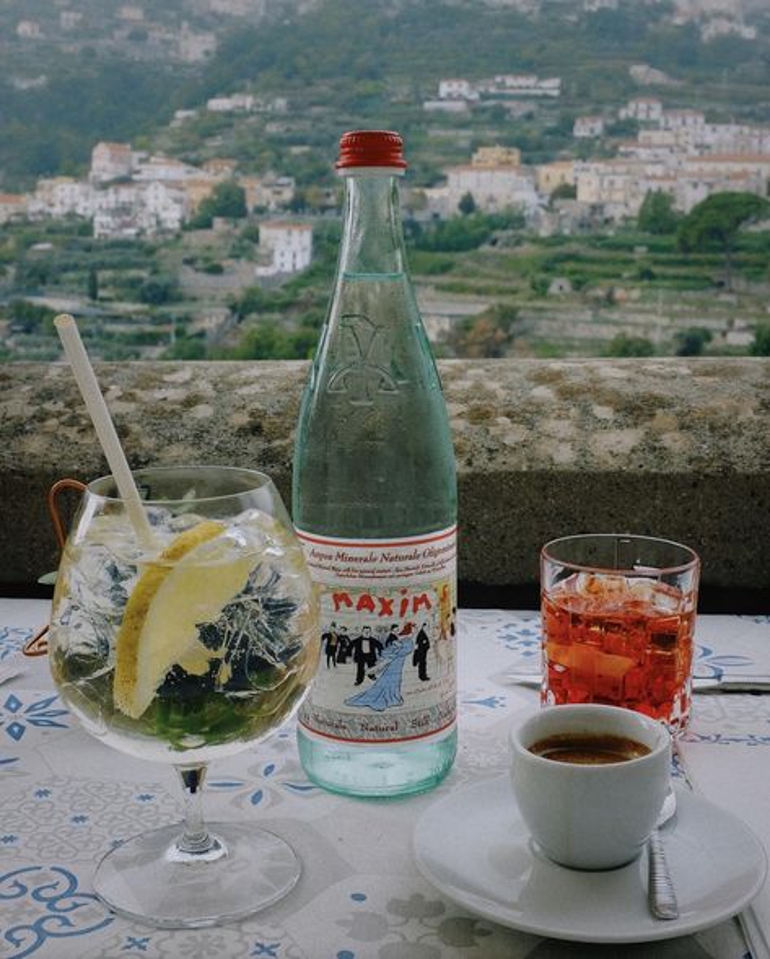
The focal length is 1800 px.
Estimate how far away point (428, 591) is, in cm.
79.9
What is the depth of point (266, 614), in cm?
70.7
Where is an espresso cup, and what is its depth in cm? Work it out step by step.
Location: (590, 782)
Edge pixels: (580, 704), (601, 868)
Apparent span = √((601 - 580)² + (868 - 704)²) = 165 px
Real span ≈ 6.4 cm
Depth = focal length × real span / apparent span = 1800 × 6.4 / 165 = 69.8 cm
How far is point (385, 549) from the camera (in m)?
0.790
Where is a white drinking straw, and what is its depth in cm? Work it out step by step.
Location: (105, 429)
Edge pixels: (62, 313), (152, 551)
Apparent span = √((152 - 62)² + (551 - 313)²) = 254 px
Real span ≈ 10.2 cm
Depth = focal length × real span / apparent span = 1800 × 10.2 / 254 = 72.3 cm
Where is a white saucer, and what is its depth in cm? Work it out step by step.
Location: (573, 897)
Edge pixels: (417, 855), (759, 884)
Apparent span = √((759 - 417)² + (884 - 855)²) = 343 px
Real span ≈ 13.4 cm
Depth = focal length × real span / apparent span = 1800 × 13.4 / 343 = 70.3 cm
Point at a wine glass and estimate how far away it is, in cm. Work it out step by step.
Location: (188, 671)
Edge pixels: (181, 469), (194, 925)
Apparent span = √((194 - 181)² + (925 - 469)²) = 456 px
Real span ≈ 17.9 cm
Depth = focal length × real span / apparent span = 1800 × 17.9 / 456 = 70.7 cm
